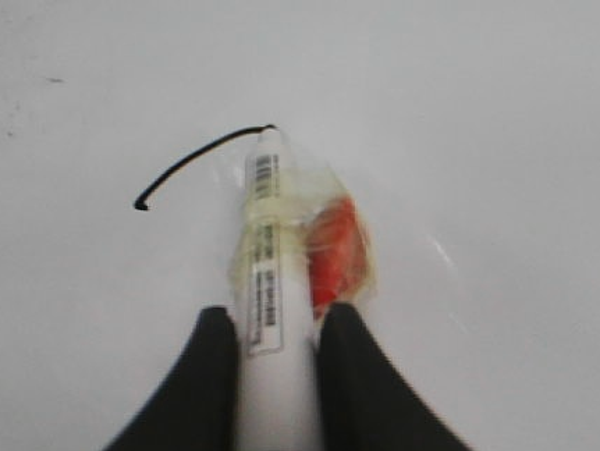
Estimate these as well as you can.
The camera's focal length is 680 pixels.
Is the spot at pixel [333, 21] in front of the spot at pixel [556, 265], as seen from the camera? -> Nope.
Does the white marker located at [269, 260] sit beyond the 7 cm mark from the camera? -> Yep.
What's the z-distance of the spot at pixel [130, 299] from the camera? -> 22.6 cm.
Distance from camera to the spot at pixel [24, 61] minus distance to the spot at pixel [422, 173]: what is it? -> 7.1 cm.
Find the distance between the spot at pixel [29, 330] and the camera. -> 24.2 cm.
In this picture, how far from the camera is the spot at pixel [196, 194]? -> 22.1 cm.
